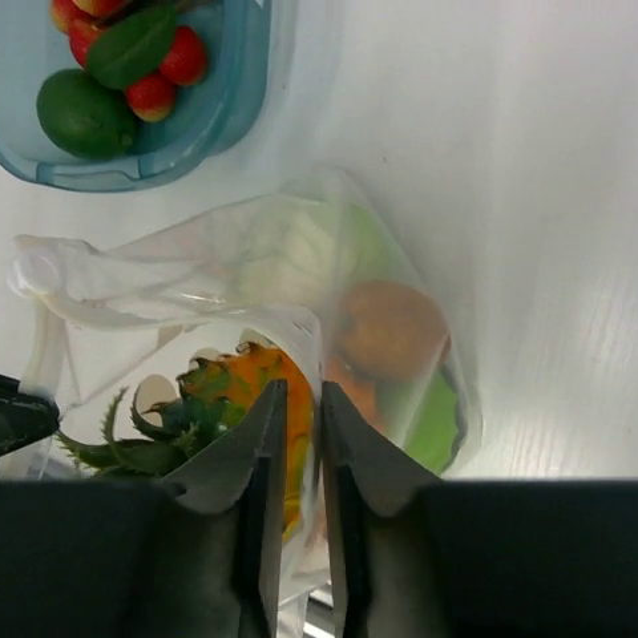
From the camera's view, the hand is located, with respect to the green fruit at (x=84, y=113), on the right.
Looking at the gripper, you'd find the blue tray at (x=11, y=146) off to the left in this shot.
